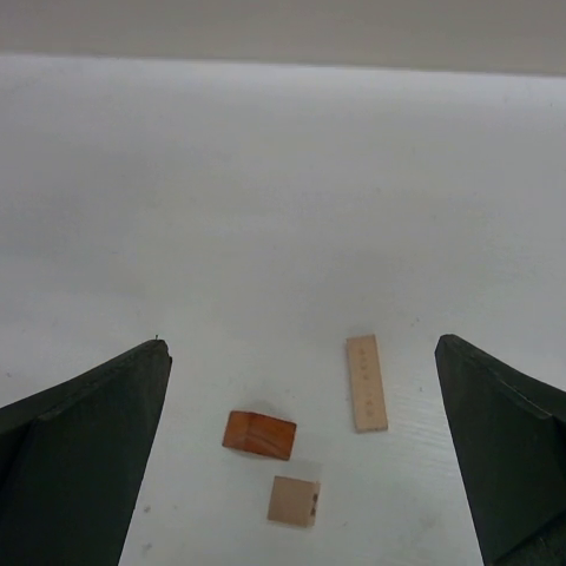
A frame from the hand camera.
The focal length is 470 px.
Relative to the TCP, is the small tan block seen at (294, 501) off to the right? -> no
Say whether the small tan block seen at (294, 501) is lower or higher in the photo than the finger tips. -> lower
